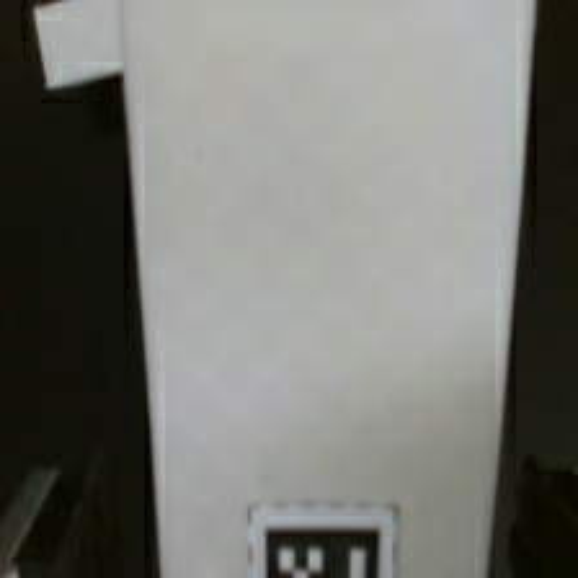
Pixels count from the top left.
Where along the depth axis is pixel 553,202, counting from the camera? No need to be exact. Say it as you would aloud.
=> Twenty-three centimetres.
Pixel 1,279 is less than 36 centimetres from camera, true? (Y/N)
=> Y.
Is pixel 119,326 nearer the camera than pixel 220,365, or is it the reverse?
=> Pixel 220,365.
